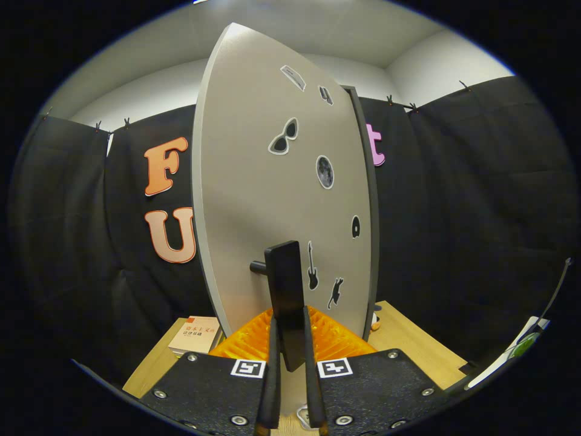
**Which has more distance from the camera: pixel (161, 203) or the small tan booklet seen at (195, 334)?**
pixel (161, 203)

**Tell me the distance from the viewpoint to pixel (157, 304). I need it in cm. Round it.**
80 cm

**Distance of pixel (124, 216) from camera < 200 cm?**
yes

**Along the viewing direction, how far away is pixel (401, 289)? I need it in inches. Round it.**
37 in

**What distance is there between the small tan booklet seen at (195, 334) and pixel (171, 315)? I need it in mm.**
416 mm

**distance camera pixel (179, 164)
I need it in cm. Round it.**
78 cm

